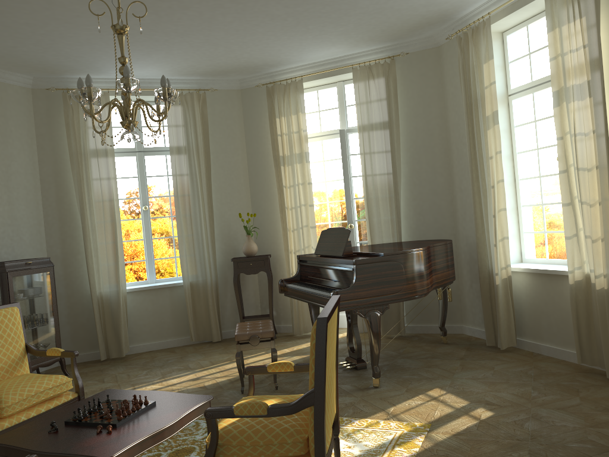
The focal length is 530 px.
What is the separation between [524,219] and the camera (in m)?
5.75

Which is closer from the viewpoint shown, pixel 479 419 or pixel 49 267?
pixel 479 419

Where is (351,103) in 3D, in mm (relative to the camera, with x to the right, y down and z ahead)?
(637, -1709, 7199)

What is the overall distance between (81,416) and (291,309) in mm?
4312

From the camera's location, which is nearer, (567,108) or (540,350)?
(567,108)

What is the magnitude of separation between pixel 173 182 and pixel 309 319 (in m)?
2.59

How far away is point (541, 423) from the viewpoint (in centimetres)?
361

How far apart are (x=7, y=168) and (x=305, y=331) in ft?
13.8

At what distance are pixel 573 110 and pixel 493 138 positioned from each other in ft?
3.16

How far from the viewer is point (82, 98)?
10.1 ft

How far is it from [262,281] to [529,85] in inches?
166

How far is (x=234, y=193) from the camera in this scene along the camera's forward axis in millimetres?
7474

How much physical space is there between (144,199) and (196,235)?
3.11 ft

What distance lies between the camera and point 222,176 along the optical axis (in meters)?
7.42

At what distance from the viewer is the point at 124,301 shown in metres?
6.74

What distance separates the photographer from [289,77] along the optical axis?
7.19m

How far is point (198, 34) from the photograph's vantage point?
5580 millimetres

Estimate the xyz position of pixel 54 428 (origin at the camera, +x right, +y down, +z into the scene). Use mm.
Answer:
(-1374, 1099, 2897)

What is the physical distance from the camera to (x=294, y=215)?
7071 millimetres

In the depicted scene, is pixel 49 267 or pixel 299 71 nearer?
pixel 49 267

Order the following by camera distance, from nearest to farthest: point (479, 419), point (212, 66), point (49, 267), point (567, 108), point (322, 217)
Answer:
1. point (479, 419)
2. point (567, 108)
3. point (49, 267)
4. point (212, 66)
5. point (322, 217)

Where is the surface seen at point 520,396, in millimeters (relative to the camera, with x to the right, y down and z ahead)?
(1706, 1321, 4162)

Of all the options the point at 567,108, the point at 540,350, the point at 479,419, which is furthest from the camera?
the point at 540,350
